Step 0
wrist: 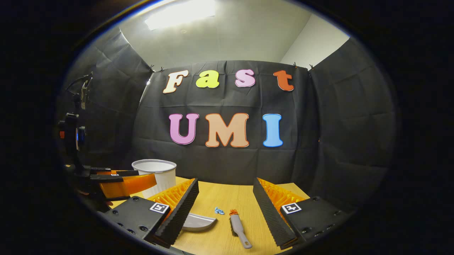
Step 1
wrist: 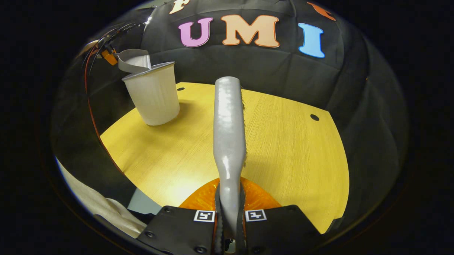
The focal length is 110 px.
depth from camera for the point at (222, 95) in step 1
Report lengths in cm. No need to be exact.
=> 13 cm
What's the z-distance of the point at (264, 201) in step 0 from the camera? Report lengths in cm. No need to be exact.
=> 9 cm
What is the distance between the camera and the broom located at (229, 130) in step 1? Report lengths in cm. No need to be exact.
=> 11 cm
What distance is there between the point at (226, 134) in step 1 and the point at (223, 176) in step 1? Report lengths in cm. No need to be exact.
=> 5 cm
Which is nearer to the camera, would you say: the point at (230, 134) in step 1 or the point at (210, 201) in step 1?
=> The point at (210, 201) in step 1
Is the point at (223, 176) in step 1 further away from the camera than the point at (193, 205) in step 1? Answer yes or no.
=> Yes
